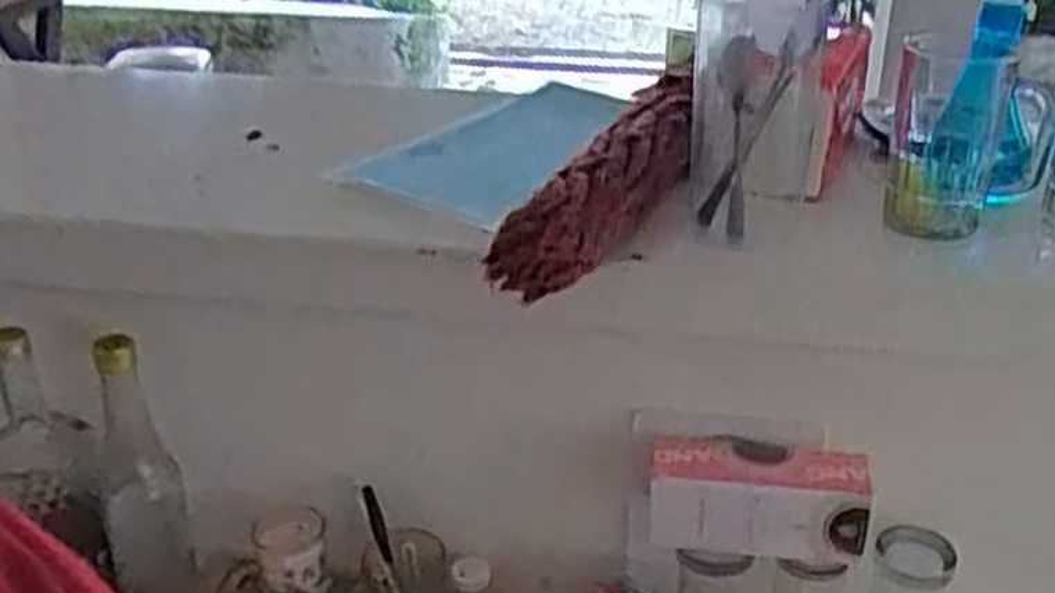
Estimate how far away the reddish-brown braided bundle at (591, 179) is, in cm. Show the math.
Edges: (485, 278), (692, 82)
Real size ≈ 19.0 cm
Apparent size = √((692 - 485)² + (278 - 82)²) = 285 px
Focal length ≈ 1100 px
Distance from the camera = focal length × real size / apparent size = 1100 × 19.0 / 285 = 73.3 cm
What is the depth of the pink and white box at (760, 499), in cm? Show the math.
Edges: (648, 488), (870, 512)
Real size ≈ 15.5 cm
Apparent size = √((870 - 648)² + (512 - 488)²) = 223 px
Distance from the camera = focal length × real size / apparent size = 1100 × 15.5 / 223 = 76.5 cm
